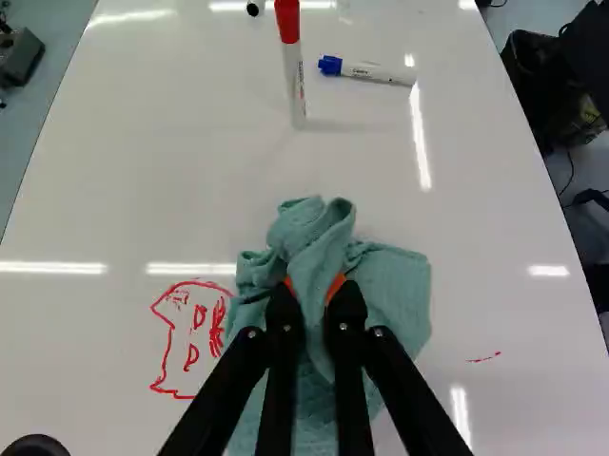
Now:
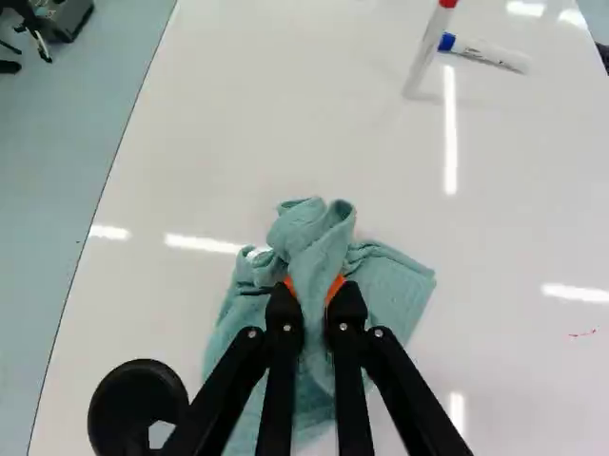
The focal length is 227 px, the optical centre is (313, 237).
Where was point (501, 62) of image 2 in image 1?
[391, 79]
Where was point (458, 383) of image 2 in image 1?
hidden
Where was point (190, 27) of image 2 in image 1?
[84, 78]
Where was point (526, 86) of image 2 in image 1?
[419, 100]
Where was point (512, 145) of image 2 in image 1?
[403, 164]
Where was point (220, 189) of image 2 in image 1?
[105, 245]
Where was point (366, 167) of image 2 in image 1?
[256, 205]
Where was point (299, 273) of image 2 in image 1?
moved
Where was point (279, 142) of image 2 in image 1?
[166, 189]
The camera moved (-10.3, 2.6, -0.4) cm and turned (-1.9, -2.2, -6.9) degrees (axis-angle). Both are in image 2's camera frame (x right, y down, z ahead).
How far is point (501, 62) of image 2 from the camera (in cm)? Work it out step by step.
Match in image 1: (391, 79)
Lens distortion: too large to triangulate
Depth ≈ 27.3 cm
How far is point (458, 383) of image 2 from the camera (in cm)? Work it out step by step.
Match in image 1: hidden, so can't triangulate
Depth ≈ 19.0 cm
